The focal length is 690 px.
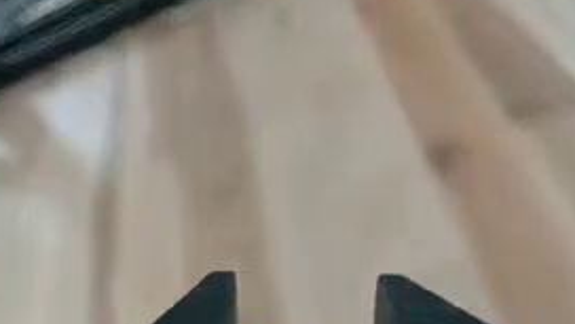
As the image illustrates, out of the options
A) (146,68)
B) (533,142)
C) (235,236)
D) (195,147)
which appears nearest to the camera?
(533,142)

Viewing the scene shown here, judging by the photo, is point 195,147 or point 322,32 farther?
point 322,32

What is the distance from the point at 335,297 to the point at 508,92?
5.55 inches

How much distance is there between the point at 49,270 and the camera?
0.39 meters

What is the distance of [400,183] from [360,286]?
0.203ft

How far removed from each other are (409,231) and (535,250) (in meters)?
0.06

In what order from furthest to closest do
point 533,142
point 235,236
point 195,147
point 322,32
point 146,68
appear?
point 146,68 > point 322,32 > point 195,147 > point 235,236 > point 533,142

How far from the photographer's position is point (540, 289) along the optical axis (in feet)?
0.89

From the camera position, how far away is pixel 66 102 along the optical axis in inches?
21.10

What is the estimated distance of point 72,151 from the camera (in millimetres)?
480

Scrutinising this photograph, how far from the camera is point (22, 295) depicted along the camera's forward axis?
1.271 ft

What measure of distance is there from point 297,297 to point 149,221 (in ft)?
0.39

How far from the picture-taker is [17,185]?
0.48 meters

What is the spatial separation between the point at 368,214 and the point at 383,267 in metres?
0.03

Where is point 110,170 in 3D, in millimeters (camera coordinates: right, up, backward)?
(-116, -6, -443)

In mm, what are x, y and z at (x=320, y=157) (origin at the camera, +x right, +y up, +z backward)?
(17, 2, -375)

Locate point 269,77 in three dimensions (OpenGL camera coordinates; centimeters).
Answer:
(-1.3, 5.5, -44.9)

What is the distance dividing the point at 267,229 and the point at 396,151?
0.08 metres

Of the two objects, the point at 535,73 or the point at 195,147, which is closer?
the point at 535,73

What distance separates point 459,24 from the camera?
0.41 meters

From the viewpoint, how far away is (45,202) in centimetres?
44.6

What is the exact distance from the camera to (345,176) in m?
0.36
